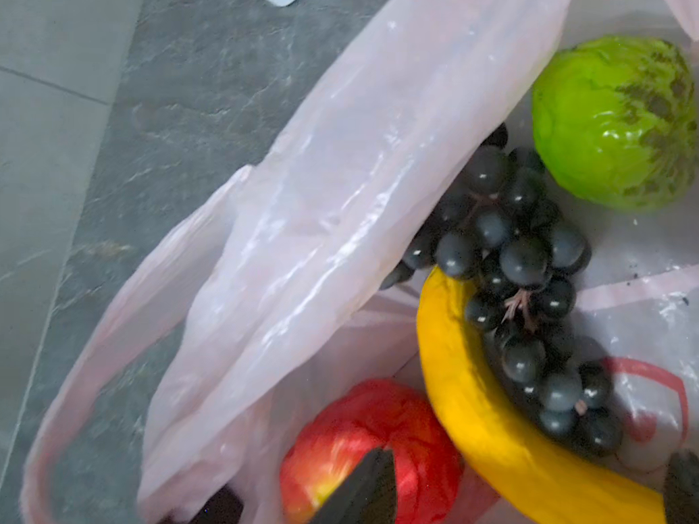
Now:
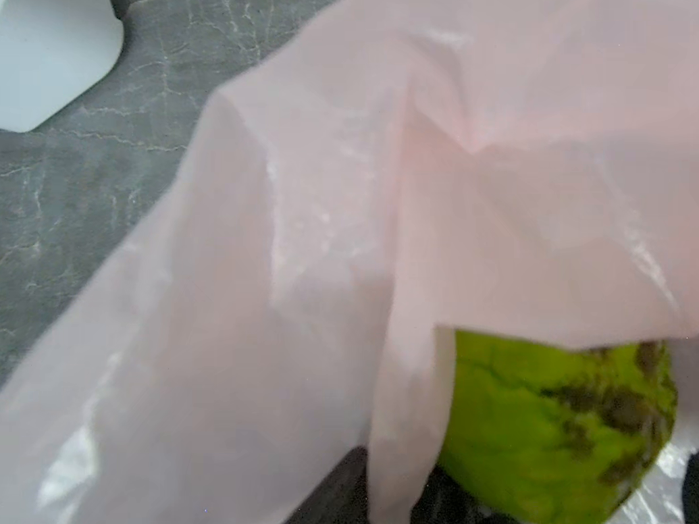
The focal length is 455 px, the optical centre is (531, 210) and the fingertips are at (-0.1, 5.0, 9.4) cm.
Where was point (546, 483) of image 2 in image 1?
[608, 147]
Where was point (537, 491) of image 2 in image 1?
[602, 154]
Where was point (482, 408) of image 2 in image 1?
[574, 94]
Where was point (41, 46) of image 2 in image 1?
out of view
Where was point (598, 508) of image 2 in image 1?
[638, 167]
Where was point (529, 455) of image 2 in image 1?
[600, 132]
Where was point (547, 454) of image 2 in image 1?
[612, 123]
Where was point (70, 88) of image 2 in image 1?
out of view
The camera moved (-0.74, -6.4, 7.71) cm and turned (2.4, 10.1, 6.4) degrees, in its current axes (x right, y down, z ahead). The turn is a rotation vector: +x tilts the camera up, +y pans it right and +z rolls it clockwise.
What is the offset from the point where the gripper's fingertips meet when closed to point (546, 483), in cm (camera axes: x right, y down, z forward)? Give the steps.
In image 1: (608, 147)
Lens distortion: small
With the camera's turn undone = (608, 147) rotated by (-2.4, -10.1, -6.4) degrees = (521, 163)
Disparity in y = 163 − 483 = -320 px
Pixels from centre = 163 − 210 = -47 px
Depth = (focal length × move down − pixels from centre × move ahead) ÷ disparity = (455 × (-6.4) − (-47) × 7.71) ÷ (-320) = (-2912 − (-362.37)) ÷ (-320) = -2549.63 ÷ (-320) = 8.0 cm
Right of the camera ≈ 0.3 cm
Down from the camera ≈ 4.5 cm
Offset = (right, down, depth) − fingertips = (0.3, 4.5, 8.0) − (-0.1, 5.0, 9.4) = (0.4, -0.5, -1.4) cm
Would closing now pinch that exact spot? maybe
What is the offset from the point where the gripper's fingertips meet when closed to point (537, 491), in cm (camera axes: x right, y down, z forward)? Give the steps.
In image 1: (602, 154)
Lens distortion: small
With the camera's turn undone = (602, 154) rotated by (-2.4, -10.1, -6.4) degrees = (516, 171)
Disparity in y = 171 − 491 = -320 px
Pixels from centre = 171 − 210 = -39 px
Depth = (focal length × move down − pixels from centre × move ahead) ÷ disparity = (455 × (-6.4) − (-39) × 7.71) ÷ (-320) = (-2912 − (-300.69)) ÷ (-320) = -2611.31 ÷ (-320) = 8.2 cm
Right of the camera ≈ 0.1 cm
Down from the camera ≈ 4.7 cm
Offset = (right, down, depth) − fingertips = (0.1, 4.7, 8.2) − (-0.1, 5.0, 9.4) = (0.2, -0.3, -1.2) cm
Would closing now pinch that exact spot? yes
